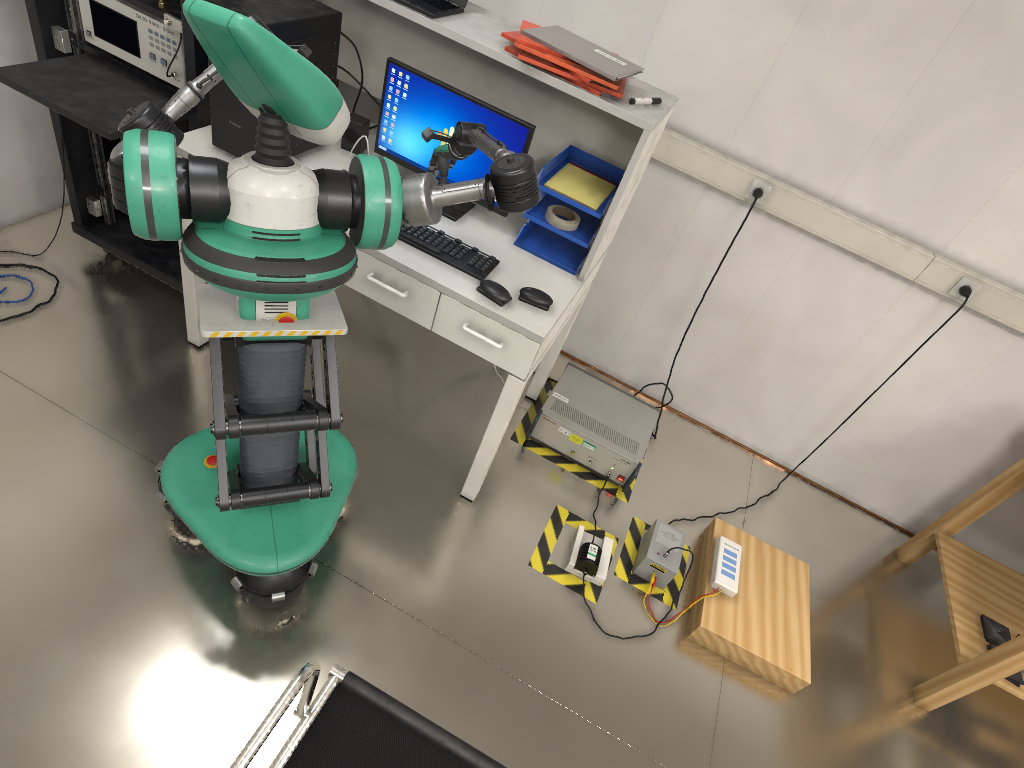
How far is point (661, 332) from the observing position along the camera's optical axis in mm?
2742

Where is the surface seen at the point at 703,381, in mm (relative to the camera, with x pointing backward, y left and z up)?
(-2798, -891, 12)

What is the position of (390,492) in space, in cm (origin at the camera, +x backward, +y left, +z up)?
(-215.1, 43.4, -38.8)

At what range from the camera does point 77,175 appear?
7.633 feet

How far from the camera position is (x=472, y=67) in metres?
2.023

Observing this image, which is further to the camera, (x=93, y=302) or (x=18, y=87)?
(x=93, y=302)

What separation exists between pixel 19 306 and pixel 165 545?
1207mm

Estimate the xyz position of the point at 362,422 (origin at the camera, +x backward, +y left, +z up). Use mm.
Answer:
(-2337, 581, -150)

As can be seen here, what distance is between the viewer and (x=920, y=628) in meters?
2.428

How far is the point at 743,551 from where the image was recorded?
230.7cm

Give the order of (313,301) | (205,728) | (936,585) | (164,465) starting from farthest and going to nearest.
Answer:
(936,585), (164,465), (205,728), (313,301)

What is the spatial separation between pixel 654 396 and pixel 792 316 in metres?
0.744

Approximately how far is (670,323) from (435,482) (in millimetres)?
1269

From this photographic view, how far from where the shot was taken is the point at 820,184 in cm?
216.2

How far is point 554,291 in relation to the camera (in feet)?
6.052

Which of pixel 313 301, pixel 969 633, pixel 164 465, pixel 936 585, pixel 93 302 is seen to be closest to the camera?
pixel 313 301

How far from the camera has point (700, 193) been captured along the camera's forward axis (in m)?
2.340

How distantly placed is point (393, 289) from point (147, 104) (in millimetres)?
716

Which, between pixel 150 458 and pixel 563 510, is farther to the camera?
pixel 563 510

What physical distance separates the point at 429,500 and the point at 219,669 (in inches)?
32.28

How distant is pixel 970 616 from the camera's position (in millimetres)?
2219

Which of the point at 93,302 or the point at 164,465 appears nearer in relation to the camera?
the point at 164,465

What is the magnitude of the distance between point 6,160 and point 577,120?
2.263 meters
